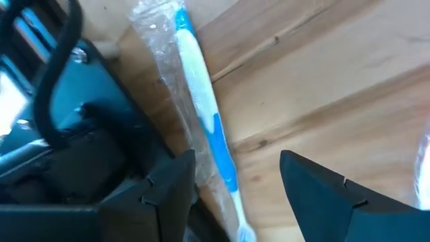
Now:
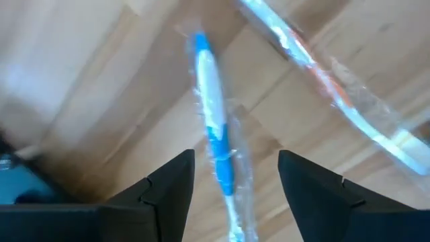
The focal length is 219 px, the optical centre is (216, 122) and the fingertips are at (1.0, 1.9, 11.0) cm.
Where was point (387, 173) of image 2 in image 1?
out of view
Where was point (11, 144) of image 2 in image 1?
[86, 32]
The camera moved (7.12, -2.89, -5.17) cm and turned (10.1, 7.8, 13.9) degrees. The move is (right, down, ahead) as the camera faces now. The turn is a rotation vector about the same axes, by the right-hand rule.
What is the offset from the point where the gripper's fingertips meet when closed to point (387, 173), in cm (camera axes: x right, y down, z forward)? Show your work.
Same point in image 1: out of view, so can't triangulate
Depth by eye ~ 14.6 cm
Right of the camera ~ 11.6 cm
Down from the camera ~ 3.5 cm
Offset = (right, down, depth) - fingertips = (11.6, 3.5, 14.6) - (1.0, 1.9, 11.0) = (10.6, 1.6, 3.6) cm
Between the fingers? no
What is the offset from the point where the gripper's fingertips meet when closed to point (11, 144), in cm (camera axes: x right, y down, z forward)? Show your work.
Same point in image 1: (86, 32)
Lens distortion: small
Corrected for the turn = (86, 32) rotated by (-10.1, -7.8, -13.9) degrees = (34, 106)
Parallax in y = 106 - 144 = -38 px
Pixels from centre = 106 - 122 = -16 px
Depth = (focal length * move down - pixels from centre * move ahead) / parallax = (219 * (-2.89) - (-16) * (-5.17)) / (-38) = (-632.91 - 82.72) / (-38) = -715.63 / (-38) = 18.8 cm
Right of the camera ~ -17.9 cm
Down from the camera ~ 1.9 cm
Offset = (right, down, depth) - fingertips = (-17.9, 1.9, 18.8) - (1.0, 1.9, 11.0) = (-18.9, 0.0, 7.8) cm
Between the fingers? no
